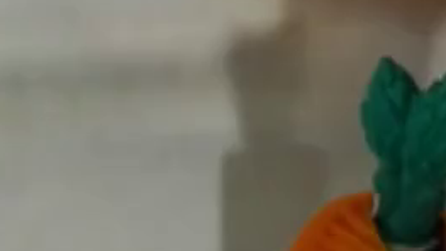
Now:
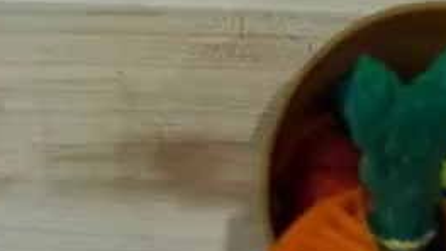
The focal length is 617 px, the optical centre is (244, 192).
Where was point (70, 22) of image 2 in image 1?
out of view
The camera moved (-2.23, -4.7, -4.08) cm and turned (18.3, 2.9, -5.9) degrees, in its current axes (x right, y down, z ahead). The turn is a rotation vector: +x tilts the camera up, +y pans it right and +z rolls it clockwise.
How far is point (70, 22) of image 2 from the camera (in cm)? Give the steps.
Same point in image 1: out of view, so can't triangulate
Depth by eye ≈ 32.2 cm
